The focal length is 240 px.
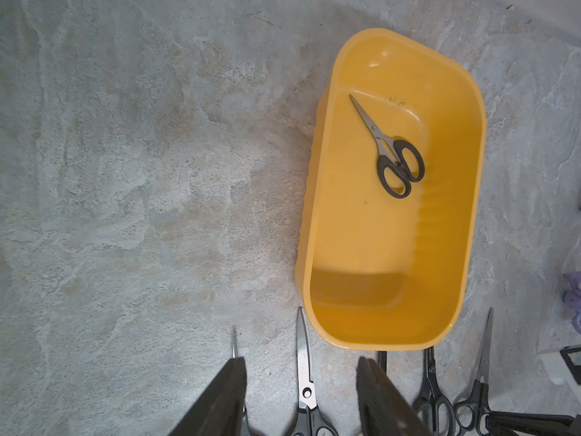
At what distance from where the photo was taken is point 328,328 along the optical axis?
0.199 m

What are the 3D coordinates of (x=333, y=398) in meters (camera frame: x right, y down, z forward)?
(0.047, 0.183, 0.255)

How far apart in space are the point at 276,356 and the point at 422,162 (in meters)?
0.251

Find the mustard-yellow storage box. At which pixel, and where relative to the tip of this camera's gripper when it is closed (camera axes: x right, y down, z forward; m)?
[364, 233], offset (0.074, -0.037, 0.166)

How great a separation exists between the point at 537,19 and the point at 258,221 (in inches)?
17.90

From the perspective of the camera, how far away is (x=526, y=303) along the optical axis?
0.331 metres

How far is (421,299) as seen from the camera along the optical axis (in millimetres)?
253

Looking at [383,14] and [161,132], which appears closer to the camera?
[161,132]

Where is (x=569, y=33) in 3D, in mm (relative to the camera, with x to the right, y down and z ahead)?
(403, -250, 337)

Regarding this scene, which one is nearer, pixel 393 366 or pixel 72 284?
pixel 72 284

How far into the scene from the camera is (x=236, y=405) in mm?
72

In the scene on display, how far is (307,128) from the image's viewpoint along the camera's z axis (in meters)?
0.244

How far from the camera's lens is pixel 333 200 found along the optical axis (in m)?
0.251

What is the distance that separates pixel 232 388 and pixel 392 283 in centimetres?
24.3

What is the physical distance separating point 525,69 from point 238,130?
391 millimetres

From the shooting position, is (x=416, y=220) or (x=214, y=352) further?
(x=416, y=220)

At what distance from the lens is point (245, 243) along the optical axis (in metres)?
0.230

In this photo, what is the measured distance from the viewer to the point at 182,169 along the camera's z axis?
216 millimetres
